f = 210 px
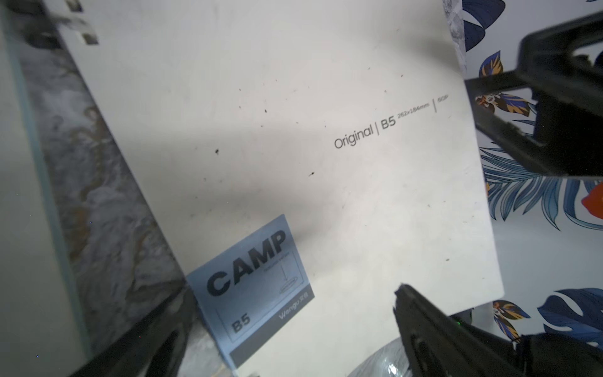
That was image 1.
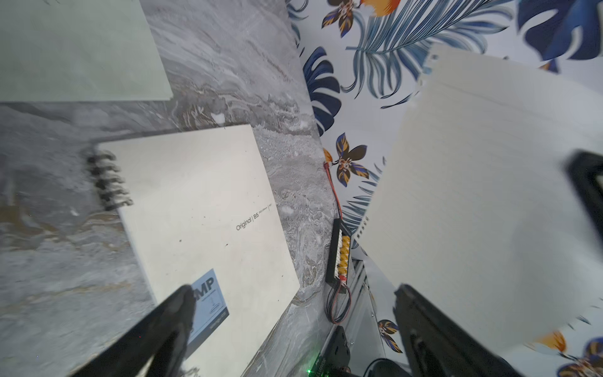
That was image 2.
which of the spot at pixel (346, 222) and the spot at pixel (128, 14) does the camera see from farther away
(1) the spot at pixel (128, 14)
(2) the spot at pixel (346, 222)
2
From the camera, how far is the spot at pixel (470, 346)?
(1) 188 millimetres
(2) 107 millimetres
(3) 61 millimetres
3
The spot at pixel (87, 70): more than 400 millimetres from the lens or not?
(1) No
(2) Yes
1
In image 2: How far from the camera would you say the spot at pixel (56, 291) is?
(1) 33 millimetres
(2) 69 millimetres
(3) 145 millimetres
3
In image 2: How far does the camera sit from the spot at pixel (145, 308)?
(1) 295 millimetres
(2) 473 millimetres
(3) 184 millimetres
3
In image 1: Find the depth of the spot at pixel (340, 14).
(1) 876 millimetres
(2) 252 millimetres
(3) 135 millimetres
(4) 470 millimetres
3
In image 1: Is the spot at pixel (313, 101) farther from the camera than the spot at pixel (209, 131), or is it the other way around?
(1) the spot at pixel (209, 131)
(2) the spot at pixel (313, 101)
2
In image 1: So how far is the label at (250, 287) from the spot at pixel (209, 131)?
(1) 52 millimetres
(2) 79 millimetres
2
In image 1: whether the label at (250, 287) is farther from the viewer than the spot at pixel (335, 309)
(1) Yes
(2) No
2
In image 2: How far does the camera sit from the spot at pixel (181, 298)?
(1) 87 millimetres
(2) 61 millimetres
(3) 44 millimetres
1
